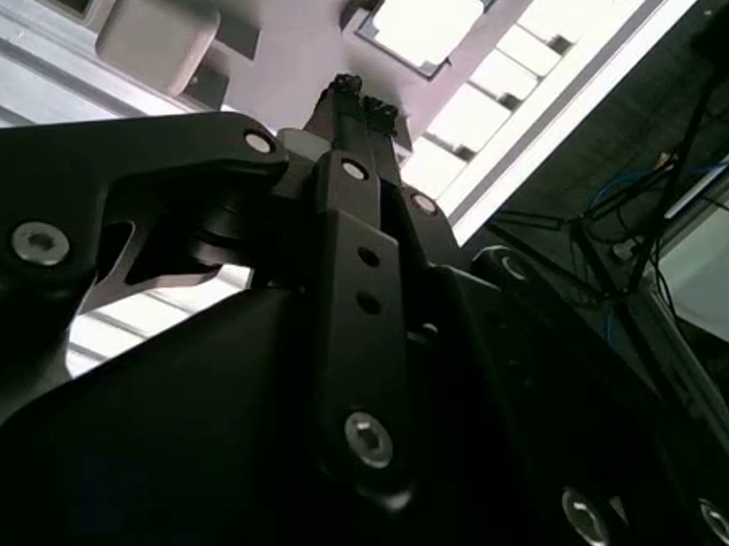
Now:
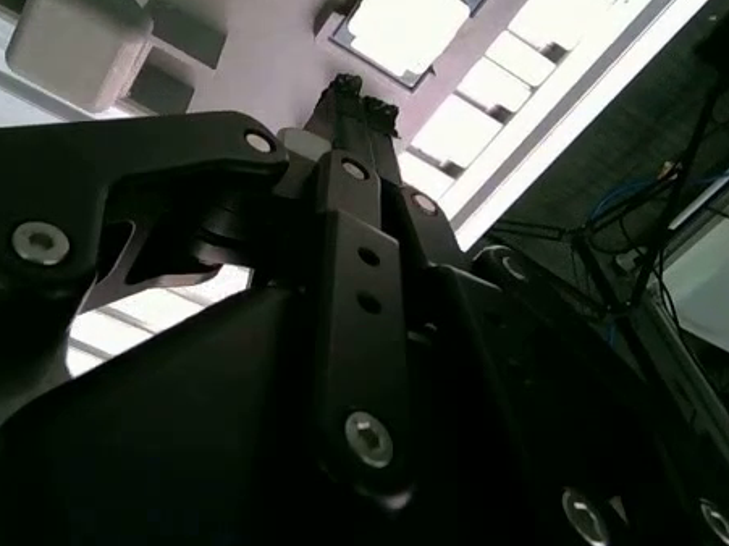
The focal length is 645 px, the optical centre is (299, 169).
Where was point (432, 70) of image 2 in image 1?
[448, 61]
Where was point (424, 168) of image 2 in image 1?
[438, 153]
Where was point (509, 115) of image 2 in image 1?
[518, 103]
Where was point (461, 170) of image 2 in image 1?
[473, 154]
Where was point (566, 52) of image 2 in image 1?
[571, 44]
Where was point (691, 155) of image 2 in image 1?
[686, 146]
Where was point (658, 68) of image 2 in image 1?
[655, 61]
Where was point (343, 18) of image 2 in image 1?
[368, 13]
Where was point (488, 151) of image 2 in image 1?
[496, 138]
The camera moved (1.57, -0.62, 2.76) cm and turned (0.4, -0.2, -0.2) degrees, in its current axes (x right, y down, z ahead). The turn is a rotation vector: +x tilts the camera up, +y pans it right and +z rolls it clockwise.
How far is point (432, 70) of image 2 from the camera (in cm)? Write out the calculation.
In image 1: (448, 61)
Lens distortion: small
Corrected for the turn = (448, 61) rotated by (-0.4, 0.2, 0.2) degrees = (451, 66)
Shift in x = 451 − 432 = 19 px
Pixels from centre = 451 − 299 = 152 px
Depth = (focal length × move right − pixels from centre × move ahead) ÷ shift = (645 × 1.57 − 152 × 2.76) ÷ 19 = (1012.65 − 419.52) ÷ 19 = 593.13 ÷ 19 = 31.2 cm
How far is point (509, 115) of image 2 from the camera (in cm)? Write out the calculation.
In image 1: (518, 103)
Lens distortion: small
Corrected for the turn = (518, 103) rotated by (-0.4, 0.2, 0.2) degrees = (521, 108)
Shift in x = 521 − 509 = 12 px
Pixels from centre = 521 − 299 = 222 px
Depth = (focal length × move right − pixels from centre × move ahead) ÷ shift = (645 × 1.57 − 222 × 2.76) ÷ 12 = (1012.65 − 612.72) ÷ 12 = 399.93 ÷ 12 = 33.3 cm
